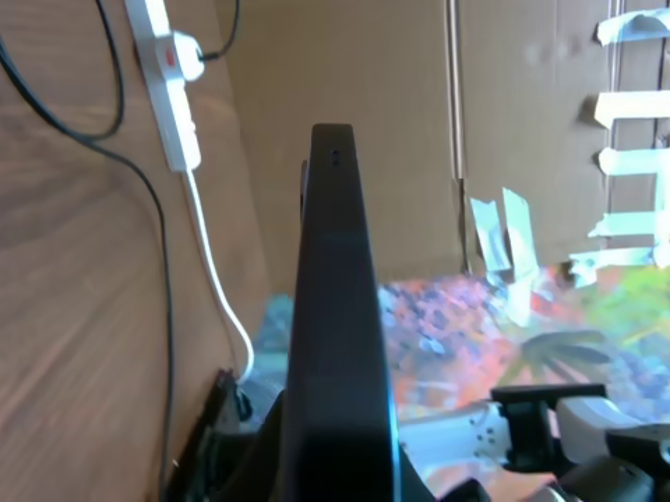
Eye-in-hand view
Q1. Estimate the extra distance from the camera to the cardboard wall near (346, 84) compared with the surface at (204, 223). No need to be exact.
A1. 10 inches

Q2. closest to cam between the surface at (90, 339) and the surface at (211, 271)?
A2. The surface at (90, 339)

Q3. Which is nearest the camera out of the surface at (418, 145) and the surface at (62, 46)?
A3. The surface at (62, 46)

Q4. Which is farther out, the surface at (6, 391) or the surface at (455, 386)?
A4. The surface at (455, 386)

Q5. Say how far the surface at (90, 339) is from the cardboard wall near (346, 84). No need to be exact.
A5. 28 inches

Q6. Please give distance of the surface at (211, 271) from the surface at (418, 145). No need to be exact.
A6. 21 inches

Q7. What's the length of the vector from the surface at (6, 391) to the surface at (204, 223)? No need to be exact.
A7. 16 inches

